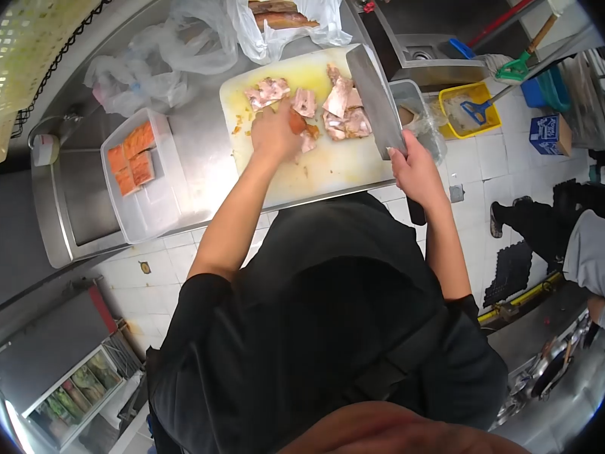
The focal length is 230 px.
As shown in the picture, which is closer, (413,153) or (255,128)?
(413,153)

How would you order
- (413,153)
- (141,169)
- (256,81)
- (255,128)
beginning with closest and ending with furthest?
(413,153)
(255,128)
(256,81)
(141,169)

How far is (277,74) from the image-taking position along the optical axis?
470 millimetres

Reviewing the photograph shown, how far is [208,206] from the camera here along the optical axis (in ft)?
2.02

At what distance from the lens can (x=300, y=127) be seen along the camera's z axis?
1.502 ft

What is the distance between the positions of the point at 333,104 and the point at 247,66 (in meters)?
0.28

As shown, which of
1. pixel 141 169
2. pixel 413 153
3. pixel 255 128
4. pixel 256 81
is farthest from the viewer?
pixel 141 169

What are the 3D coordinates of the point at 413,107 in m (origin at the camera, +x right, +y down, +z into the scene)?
(0.484, -0.508, 0.823)

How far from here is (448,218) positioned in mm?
318

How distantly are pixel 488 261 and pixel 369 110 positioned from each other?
1.68 meters

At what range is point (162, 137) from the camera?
48.2 cm

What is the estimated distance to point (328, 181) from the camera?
515 millimetres

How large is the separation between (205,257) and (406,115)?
0.91 metres

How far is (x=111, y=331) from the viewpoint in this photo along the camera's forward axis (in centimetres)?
166.8

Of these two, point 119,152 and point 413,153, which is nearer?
point 413,153

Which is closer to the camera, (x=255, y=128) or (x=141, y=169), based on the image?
(x=255, y=128)

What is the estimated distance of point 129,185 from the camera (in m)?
0.54

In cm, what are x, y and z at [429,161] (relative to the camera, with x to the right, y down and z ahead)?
(19.8, -10.0, 31.0)

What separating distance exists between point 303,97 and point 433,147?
650mm

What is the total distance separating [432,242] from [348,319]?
0.799ft

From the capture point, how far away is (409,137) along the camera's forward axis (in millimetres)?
319

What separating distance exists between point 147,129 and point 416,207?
67.3cm

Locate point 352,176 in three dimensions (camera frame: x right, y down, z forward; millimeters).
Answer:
(115, -114, 510)
